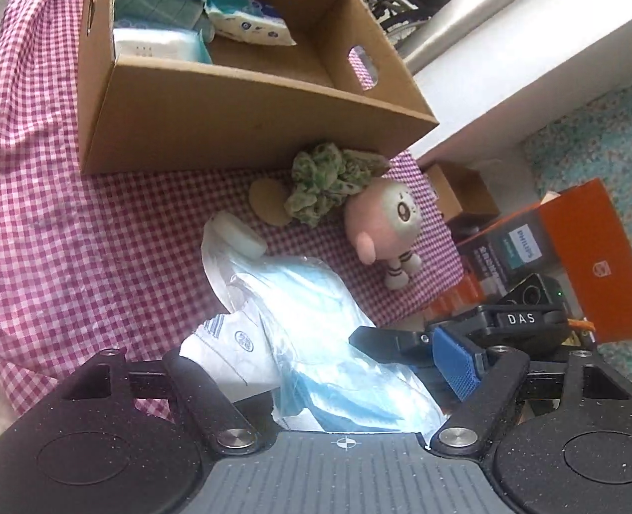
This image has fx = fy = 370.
Input: Which is closest to the camera between the surface at (303, 146) and the checked cloth at (73, 238)?
Output: Going with the checked cloth at (73, 238).
Input: Checking: how far is the surface at (489, 72) from my camera right now?
Output: Around 37.2 inches.
Input: Measure the surface at (145, 275) to the surface at (303, 146), straight line.
Output: Just about 7.2 inches.
Input: Seen from the camera, which is farther off, the surface at (445, 101) or the surface at (113, 140)?
Output: The surface at (445, 101), I'd say.
Input: Find the depth of the surface at (145, 275).
Output: Depth: 9.6 inches.
Input: The surface at (175, 36) is how far from the camera?
Output: Roughly 11.5 inches from the viewpoint.
Input: Range to the surface at (354, 274)?
Output: Its depth is about 15.0 inches.
